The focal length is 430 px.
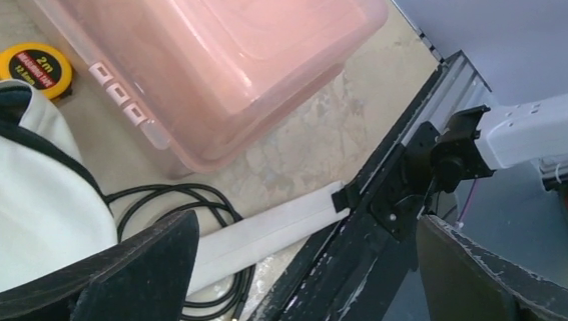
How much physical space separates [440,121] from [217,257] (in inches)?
17.14

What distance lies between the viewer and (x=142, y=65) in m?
0.319

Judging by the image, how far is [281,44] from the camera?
305 mm

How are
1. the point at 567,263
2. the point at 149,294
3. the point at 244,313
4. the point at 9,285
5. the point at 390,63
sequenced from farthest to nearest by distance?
the point at 567,263, the point at 390,63, the point at 244,313, the point at 9,285, the point at 149,294

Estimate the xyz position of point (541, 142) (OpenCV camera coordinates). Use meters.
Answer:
(0.268, -0.019, 0.424)

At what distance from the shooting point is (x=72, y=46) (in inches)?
13.38

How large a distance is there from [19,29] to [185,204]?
0.748ft

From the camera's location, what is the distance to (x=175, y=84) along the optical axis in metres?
0.306

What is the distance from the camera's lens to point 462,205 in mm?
654

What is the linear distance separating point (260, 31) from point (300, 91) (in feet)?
0.245

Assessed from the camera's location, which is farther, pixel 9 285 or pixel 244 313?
pixel 244 313

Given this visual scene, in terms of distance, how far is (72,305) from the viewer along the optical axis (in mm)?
79

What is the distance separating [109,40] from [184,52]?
0.080m

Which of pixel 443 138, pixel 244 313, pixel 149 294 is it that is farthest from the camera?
pixel 443 138

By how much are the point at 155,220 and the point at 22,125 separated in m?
0.151

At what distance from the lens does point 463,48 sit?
2.479 ft

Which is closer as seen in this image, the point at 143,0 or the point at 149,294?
the point at 149,294

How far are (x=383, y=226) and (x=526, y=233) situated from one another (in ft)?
1.066

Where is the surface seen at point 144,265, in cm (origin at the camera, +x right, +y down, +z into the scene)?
(-3.3, 2.5, 10.7)

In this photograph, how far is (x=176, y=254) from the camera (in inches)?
5.10

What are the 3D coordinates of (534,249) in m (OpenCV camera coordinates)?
(0.436, 0.156, 0.713)

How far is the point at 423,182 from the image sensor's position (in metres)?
0.577
